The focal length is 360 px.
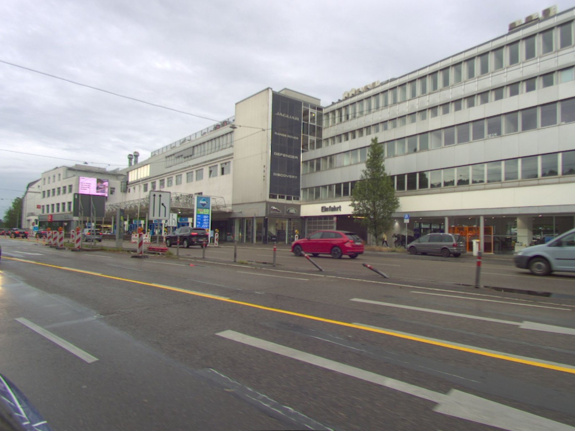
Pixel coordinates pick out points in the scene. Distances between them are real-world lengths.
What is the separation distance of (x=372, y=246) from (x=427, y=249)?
39.5ft

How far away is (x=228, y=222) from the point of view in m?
58.0

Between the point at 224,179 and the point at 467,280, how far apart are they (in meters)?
45.2

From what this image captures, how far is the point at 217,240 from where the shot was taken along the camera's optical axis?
3242cm

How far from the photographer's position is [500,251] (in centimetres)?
3169

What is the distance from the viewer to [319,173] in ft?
145

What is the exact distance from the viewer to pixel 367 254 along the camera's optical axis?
1736 cm

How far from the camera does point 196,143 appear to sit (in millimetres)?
60491

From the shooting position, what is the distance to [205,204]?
43037mm

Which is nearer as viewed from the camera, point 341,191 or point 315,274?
point 315,274

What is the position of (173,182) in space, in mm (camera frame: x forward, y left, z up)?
(67270, 21234, 6054)

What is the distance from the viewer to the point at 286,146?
46.2m

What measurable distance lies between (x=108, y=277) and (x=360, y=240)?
1120 cm

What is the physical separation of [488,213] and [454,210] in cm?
283

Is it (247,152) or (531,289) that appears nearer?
(531,289)

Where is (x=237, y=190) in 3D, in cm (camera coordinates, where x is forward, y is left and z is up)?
(4893, 676, 332)

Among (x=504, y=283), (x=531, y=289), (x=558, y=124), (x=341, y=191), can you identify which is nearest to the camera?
(x=531, y=289)

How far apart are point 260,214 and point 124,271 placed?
32189 mm

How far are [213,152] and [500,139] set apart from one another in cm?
3996

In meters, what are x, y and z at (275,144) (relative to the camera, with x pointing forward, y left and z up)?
(45.00, 1.48, 8.69)

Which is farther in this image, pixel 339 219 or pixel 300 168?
pixel 300 168

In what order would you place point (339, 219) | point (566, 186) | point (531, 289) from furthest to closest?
1. point (339, 219)
2. point (566, 186)
3. point (531, 289)

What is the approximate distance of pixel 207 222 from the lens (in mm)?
43155
